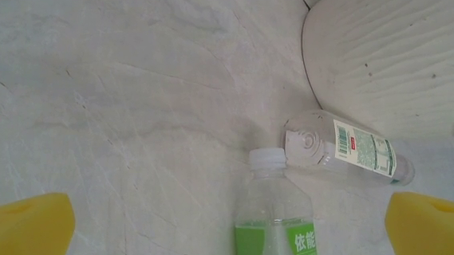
<question>To keep a tool well away from the bottle at pixel <274, 229>, on which side of the white label at pixel <360, 147> should it wait, right or left in the image?</question>
<answer>right</answer>
<question>To bring the green label at pixel <301, 237> within the gripper's grasp, should the gripper travel toward the camera image's left side?</question>
<answer>no</answer>
<question>Does nudging the bottle at pixel <274, 229> toward the right edge of the picture mean closing in on the white label at pixel <360, 147> sideways?</question>
<answer>yes</answer>
